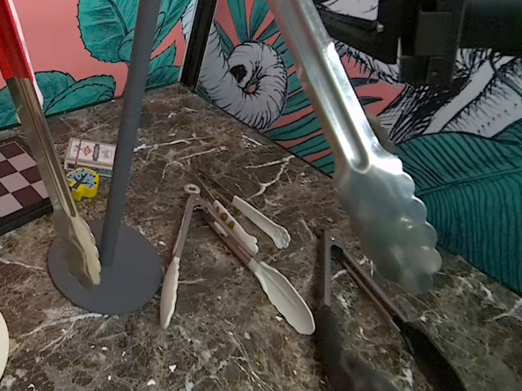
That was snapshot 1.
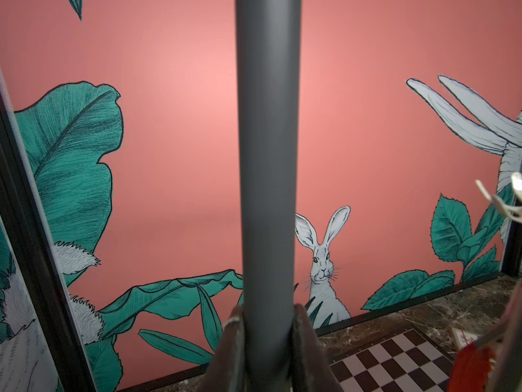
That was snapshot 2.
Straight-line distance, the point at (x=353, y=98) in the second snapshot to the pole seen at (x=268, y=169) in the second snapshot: 51 centimeters.
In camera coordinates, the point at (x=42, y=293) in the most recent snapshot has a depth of 37 centimeters.
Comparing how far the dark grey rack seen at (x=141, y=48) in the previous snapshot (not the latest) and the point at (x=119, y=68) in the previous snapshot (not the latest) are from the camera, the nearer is the dark grey rack seen at (x=141, y=48) in the previous snapshot (not the latest).
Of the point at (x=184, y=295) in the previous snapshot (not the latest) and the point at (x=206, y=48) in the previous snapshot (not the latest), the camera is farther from the point at (x=206, y=48) in the previous snapshot (not the latest).
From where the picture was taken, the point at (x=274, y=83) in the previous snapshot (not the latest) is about 97 centimeters away.
